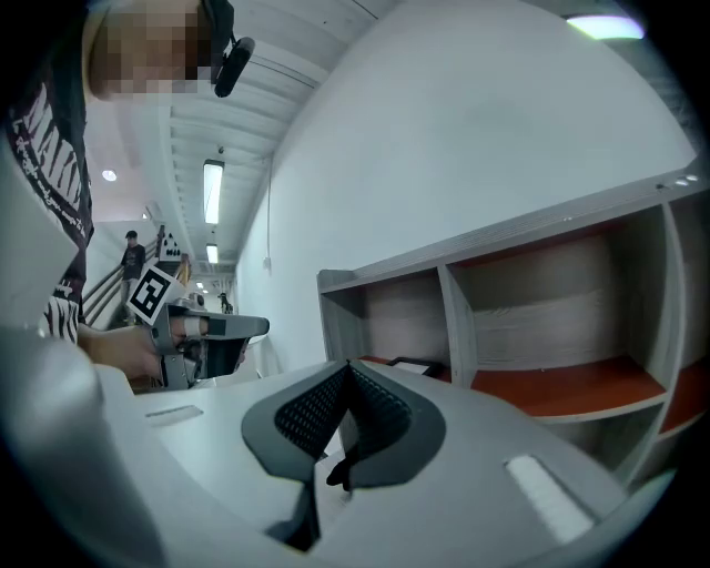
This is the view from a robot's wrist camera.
I'd like to know which is nearer the camera: the point at (x=356, y=357) or the point at (x=403, y=223).
Answer: The point at (x=403, y=223)
is the camera less than 20 inches away from the point at (x=466, y=209)
Answer: Yes
What is the Euclidean distance between the point at (x=466, y=209) and the point at (x=356, y=357)?
Answer: 18.0 inches
The point at (x=404, y=216): more than 24 inches from the lens or not?
Answer: No
Calculate the distance from the point at (x=404, y=216) to the point at (x=403, y=223).
Answer: 0.6 inches
Distance from camera to the point at (x=403, y=291): does it exceed 38 inches?
Answer: No
distance from camera to the point at (x=373, y=353)?
Answer: 18.1 inches
